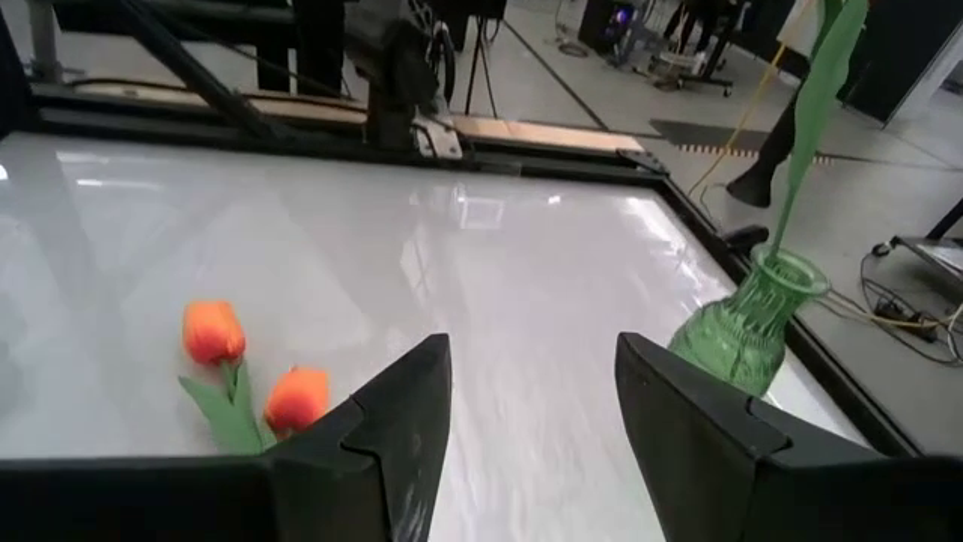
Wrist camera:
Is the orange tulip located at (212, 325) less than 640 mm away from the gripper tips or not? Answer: Yes
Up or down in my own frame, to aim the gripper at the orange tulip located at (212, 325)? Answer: Down
